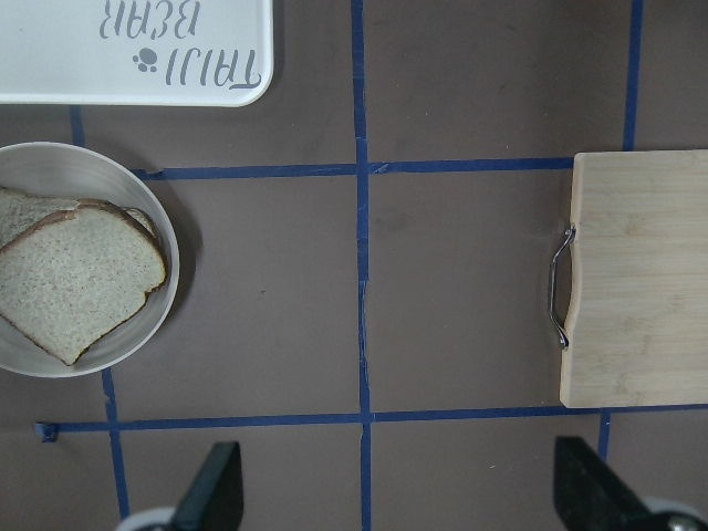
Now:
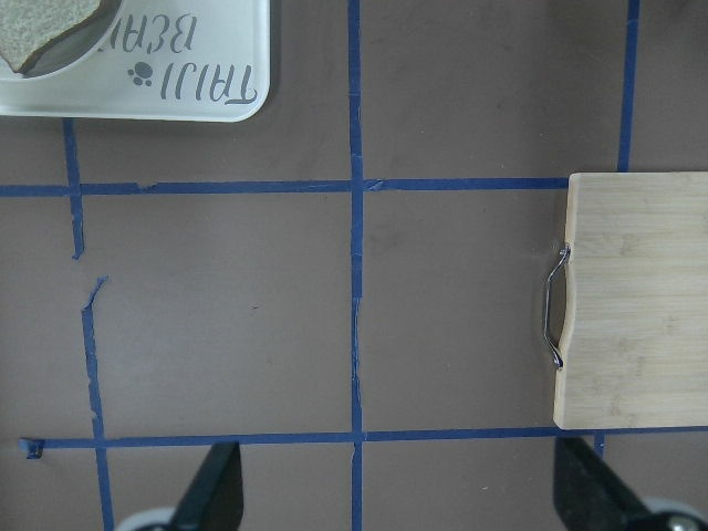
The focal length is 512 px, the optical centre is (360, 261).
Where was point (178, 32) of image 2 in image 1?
[182, 18]
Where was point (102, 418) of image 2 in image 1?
[115, 402]
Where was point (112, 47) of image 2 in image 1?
[116, 33]
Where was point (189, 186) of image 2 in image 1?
[196, 171]
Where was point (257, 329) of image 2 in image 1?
[265, 312]
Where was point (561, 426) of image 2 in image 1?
[567, 405]
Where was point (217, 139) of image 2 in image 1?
[222, 124]
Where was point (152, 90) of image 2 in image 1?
[156, 76]
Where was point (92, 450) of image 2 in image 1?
[106, 433]
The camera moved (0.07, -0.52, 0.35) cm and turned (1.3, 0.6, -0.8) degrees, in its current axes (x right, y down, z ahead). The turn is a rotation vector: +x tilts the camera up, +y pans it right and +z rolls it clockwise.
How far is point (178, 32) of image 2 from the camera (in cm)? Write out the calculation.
In image 1: (182, 18)
Lens distortion: small
Without the rotation = (182, 18) rotated by (-1.3, -0.6, 0.8) degrees = (181, 29)
Shift in x = 181 - 178 = 3 px, too small to triangulate
Depth ≈ 42.2 cm
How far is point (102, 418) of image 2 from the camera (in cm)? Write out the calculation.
In image 1: (115, 402)
Lens distortion: small
Without the rotation = (115, 402) rotated by (-1.3, -0.6, 0.8) degrees = (105, 412)
Shift in y = 412 - 418 = -6 px, too small to triangulate
Depth ≈ 47.8 cm
